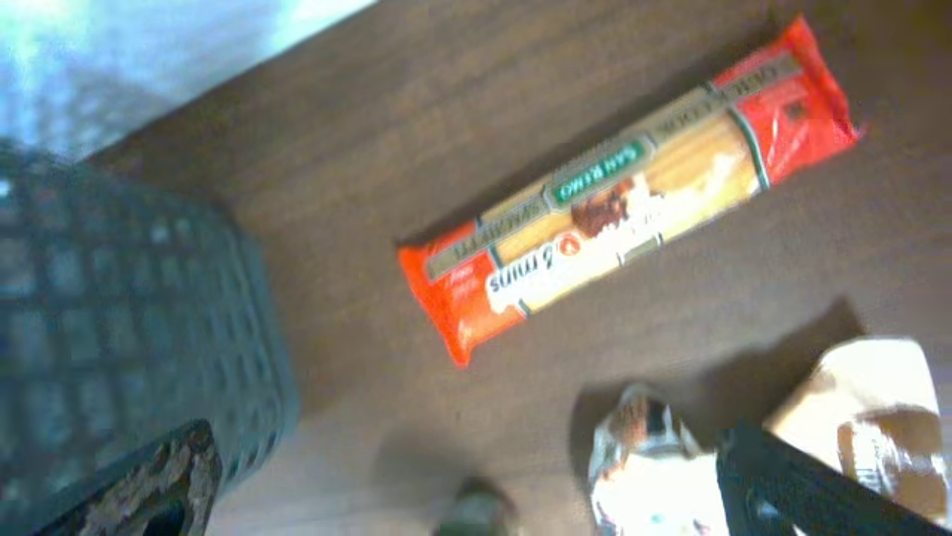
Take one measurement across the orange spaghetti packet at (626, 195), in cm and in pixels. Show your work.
Real span ≈ 30.7 cm
Edges: (427, 311), (832, 77)
Span in pixels = sqrt((832 - 427)^2 + (311 - 77)^2) = 468 px
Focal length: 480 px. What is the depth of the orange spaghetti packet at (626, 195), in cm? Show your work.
Distance = focal length * real span / span in pixels = 480 * 30.7 / 468 = 31.5 cm
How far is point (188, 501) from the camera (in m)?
0.084
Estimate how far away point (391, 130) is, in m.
0.405
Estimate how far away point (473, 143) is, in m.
0.387
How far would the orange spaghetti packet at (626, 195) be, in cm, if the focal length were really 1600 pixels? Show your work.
Distance = focal length * real span / span in pixels = 1600 * 30.7 / 468 = 105.0 cm
